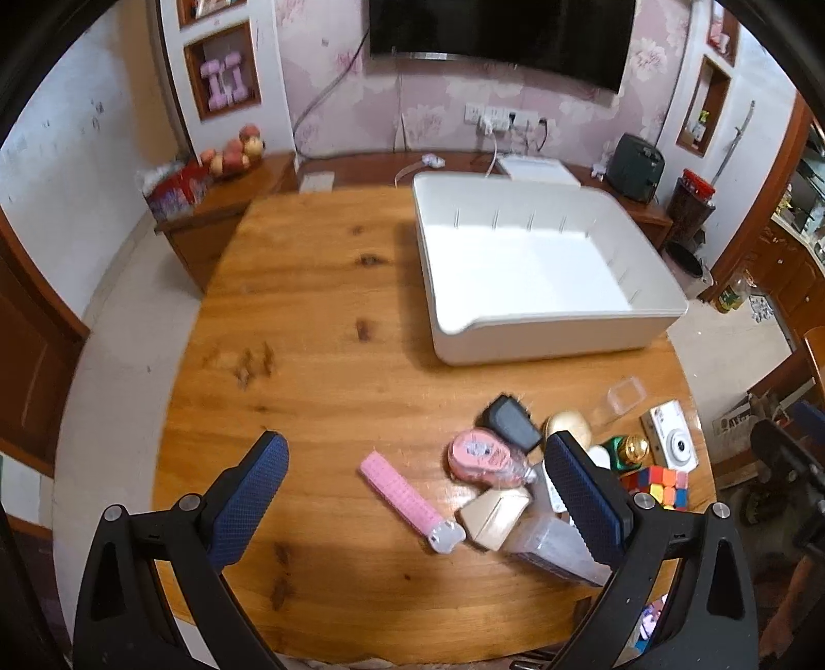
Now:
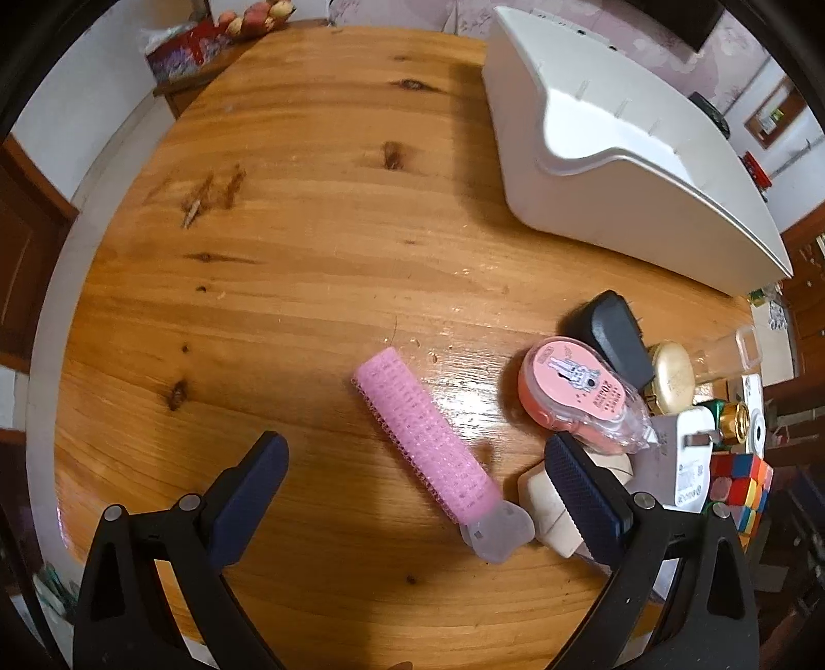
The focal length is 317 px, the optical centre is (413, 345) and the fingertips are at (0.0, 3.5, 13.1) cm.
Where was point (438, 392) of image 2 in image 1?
[405, 470]
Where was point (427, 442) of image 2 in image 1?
[401, 496]
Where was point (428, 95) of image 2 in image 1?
[380, 268]
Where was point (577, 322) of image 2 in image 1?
[483, 418]
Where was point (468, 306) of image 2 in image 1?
[418, 421]
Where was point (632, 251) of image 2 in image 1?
[527, 357]
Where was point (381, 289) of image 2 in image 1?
[369, 420]
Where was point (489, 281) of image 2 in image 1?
[429, 404]
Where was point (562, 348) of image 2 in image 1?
[470, 435]
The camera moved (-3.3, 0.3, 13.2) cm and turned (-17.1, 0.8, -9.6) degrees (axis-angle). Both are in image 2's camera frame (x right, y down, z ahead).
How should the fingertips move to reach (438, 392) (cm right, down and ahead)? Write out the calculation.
Same point in image 1: (405, 470)
Lens distortion: small
With the camera's turn undone = (405, 470) rotated by (17.1, -0.8, 9.6) degrees = (389, 367)
Disparity in x = 389 - 438 = -49 px
Pixels from centre = 389 - 413 = -24 px
Depth = (focal length * move right - pixels from centre * move ahead) / disparity = (317 * (-3.3) - (-24) * 13.2) / (-49) = (-1046.1 - (-316.8)) / (-49) = -729.3 / (-49) = 14.9 cm
Right of the camera = (x - centre x) * depth / focal length = (438 - 413) * 14.9 / 317 = 1.2 cm
Down from the camera = (y - centre y) * depth / focal length = (392 - 345) * 14.9 / 317 = 2.2 cm
From the fingertips = (right, down, depth) - fingertips = (1.2, 2.2, 14.9) - (0.0, 3.5, 13.1) = (1.2, -1.3, 1.8) cm
Would the fingertips close on that exact spot? no
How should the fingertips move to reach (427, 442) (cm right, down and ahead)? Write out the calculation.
Same point in image 1: (401, 496)
Lens distortion: too large to triangulate
Depth ~ 11.9 cm
Right of the camera ~ 0.5 cm
Down from the camera ~ 3.8 cm
From the fingertips = (right, down, depth) - fingertips = (0.5, 3.8, 11.9) - (0.0, 3.5, 13.1) = (0.5, 0.3, -1.2) cm
Would the fingertips close on that exact spot? yes
